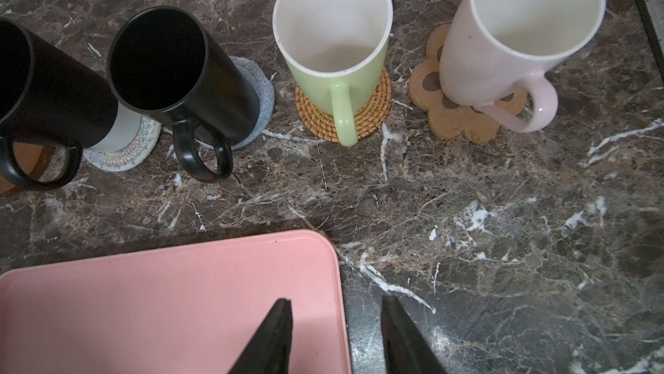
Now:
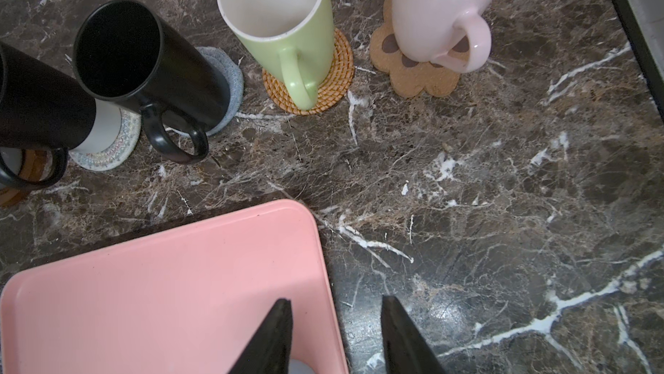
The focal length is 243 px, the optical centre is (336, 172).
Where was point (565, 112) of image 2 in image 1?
[604, 176]
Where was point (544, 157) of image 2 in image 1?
[580, 220]
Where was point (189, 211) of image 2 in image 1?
[202, 226]
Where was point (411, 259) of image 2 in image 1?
[433, 310]
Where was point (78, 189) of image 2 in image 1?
[85, 187]
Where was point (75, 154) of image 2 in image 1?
[88, 151]
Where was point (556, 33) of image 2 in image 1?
[601, 94]
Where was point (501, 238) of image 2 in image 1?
[529, 299]
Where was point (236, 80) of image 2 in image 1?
[267, 96]
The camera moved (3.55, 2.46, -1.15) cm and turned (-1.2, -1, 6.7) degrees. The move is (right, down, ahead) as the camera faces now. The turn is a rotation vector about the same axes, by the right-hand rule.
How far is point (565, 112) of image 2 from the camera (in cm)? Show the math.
Same point in image 1: (604, 176)
Lens distortion: small
With the camera's turn undone = (604, 176) rotated by (1.2, 1, -6.7) degrees = (612, 139)
Parallax in x = 612 - 565 = 47 px
Pixels from centre = 612 - 336 = 276 px
Depth = (focal length * move right - pixels from centre * move ahead) / parallax = (243 * 3.55 - 276 * (-1.15)) / 47 = (862.65 - (-317.4)) / 47 = 1180.05 / 47 = 25.1 cm
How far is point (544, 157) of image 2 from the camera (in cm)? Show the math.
Same point in image 1: (580, 220)
Lens distortion: small
With the camera's turn undone = (580, 220) rotated by (1.2, 1, -6.7) degrees = (592, 186)
Parallax in x = 592 - 544 = 48 px
Pixels from centre = 592 - 336 = 256 px
Depth = (focal length * move right - pixels from centre * move ahead) / parallax = (243 * 3.55 - 256 * (-1.15)) / 48 = (862.65 - (-294.4)) / 48 = 1157.05 / 48 = 24.1 cm
